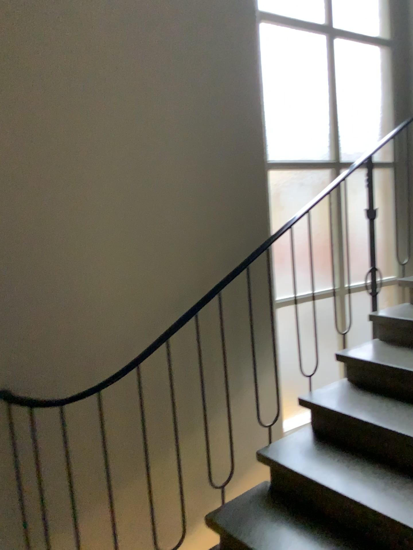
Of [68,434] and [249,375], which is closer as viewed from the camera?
[68,434]

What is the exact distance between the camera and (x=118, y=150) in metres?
2.05

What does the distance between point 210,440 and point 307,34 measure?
8.36ft

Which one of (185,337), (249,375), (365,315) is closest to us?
(185,337)

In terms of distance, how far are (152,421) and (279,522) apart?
28.9 inches

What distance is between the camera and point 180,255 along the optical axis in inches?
88.2

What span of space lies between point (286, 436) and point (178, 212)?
122 centimetres

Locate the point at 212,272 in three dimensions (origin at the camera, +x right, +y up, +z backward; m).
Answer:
(0.04, -0.02, -2.35)

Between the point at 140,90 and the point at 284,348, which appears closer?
the point at 140,90

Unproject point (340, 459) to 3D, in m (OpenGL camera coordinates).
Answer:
(0.58, -0.83, -1.98)

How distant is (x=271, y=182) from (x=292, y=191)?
17 cm

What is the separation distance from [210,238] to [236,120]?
25.1 inches

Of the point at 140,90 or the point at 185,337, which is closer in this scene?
the point at 140,90

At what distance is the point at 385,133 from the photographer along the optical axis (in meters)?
3.43

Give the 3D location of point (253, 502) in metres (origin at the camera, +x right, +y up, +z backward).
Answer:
(0.21, -1.01, -1.96)

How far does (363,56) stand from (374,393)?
2.38 m

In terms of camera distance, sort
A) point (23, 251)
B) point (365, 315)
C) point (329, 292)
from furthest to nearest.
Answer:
point (329, 292) → point (365, 315) → point (23, 251)

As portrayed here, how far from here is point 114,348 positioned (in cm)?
208

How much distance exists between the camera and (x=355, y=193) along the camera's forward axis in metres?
3.16

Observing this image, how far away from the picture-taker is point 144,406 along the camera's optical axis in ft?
7.18

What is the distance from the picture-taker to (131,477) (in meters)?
2.08

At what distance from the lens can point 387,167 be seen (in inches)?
127

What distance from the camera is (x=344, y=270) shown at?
3090mm
